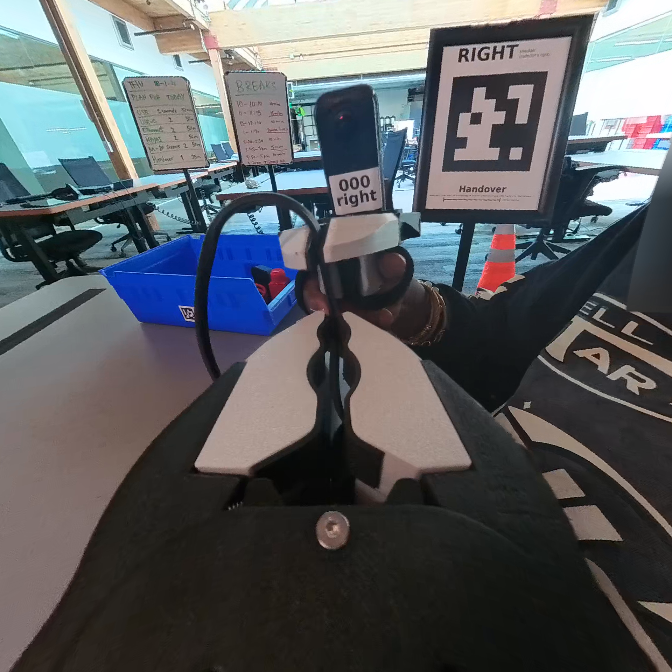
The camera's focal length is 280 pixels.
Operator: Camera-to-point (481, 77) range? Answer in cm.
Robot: 48.6 centimetres.
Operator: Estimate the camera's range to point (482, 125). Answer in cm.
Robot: Depth: 50.0 centimetres.
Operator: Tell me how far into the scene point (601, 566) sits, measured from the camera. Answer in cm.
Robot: 15.6 centimetres from the camera.
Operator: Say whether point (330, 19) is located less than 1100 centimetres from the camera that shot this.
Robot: yes
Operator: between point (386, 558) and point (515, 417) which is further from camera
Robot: It would be point (515, 417).
